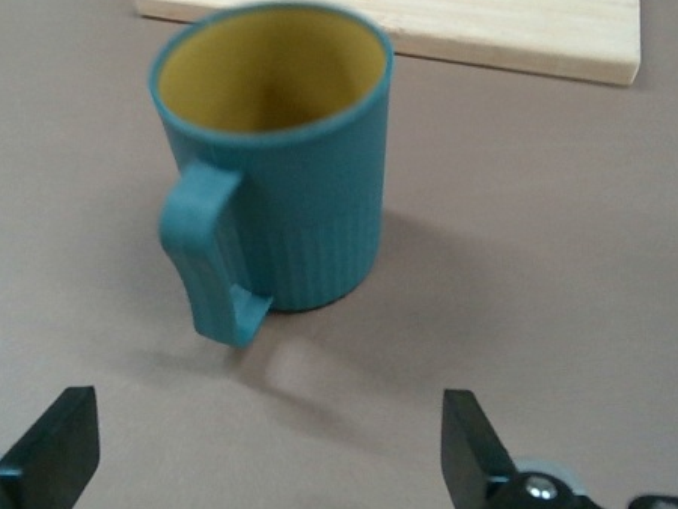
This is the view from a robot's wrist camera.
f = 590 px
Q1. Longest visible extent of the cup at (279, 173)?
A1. Around 0.120 meters, longest side.

